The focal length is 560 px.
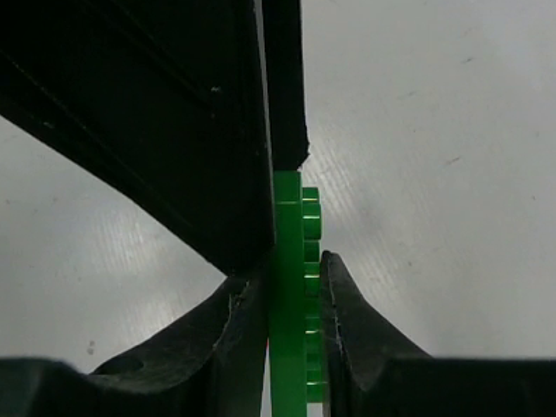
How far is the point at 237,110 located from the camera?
0.102 m

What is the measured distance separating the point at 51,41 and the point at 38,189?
14.70 inches

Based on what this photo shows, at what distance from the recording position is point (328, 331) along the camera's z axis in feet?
0.302

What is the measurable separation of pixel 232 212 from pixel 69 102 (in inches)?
1.43

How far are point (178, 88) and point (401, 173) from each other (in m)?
0.331

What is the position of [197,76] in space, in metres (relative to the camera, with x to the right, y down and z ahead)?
(-0.014, -0.024, 0.100)

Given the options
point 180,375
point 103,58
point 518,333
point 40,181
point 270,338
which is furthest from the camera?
point 40,181

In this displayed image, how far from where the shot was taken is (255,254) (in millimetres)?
119

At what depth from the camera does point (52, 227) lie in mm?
431

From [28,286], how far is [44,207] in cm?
6.1

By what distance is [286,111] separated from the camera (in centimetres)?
18.1

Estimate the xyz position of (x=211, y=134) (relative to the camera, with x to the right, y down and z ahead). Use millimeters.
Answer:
(-12, -14, 104)

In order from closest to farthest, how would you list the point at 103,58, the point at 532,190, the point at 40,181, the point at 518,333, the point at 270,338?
the point at 103,58
the point at 270,338
the point at 518,333
the point at 532,190
the point at 40,181

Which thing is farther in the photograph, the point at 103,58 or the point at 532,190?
the point at 532,190

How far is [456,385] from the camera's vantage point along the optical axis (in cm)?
3.3

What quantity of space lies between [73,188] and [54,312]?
0.095 metres

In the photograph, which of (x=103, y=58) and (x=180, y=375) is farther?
(x=103, y=58)

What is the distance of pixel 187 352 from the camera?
8.2 centimetres

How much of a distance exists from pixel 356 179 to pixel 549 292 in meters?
0.159

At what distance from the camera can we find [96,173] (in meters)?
0.106

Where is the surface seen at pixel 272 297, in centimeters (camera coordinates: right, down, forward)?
(-0.1, 2.2, 13.7)

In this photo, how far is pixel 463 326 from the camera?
378 millimetres
